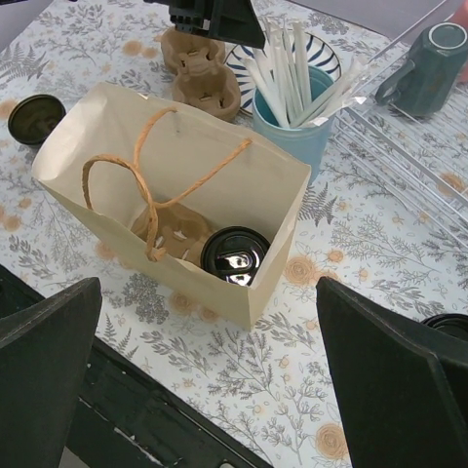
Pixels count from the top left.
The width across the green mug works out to 3.3 inches.
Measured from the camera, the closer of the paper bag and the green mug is the paper bag.
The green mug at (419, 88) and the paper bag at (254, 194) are 13.6 inches apart.
